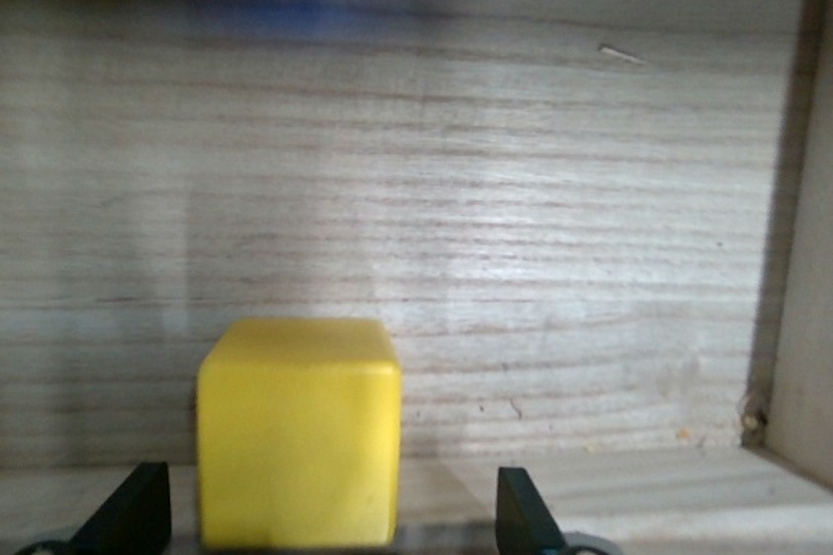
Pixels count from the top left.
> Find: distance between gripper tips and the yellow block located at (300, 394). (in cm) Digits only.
4.8
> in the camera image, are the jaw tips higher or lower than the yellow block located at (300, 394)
lower
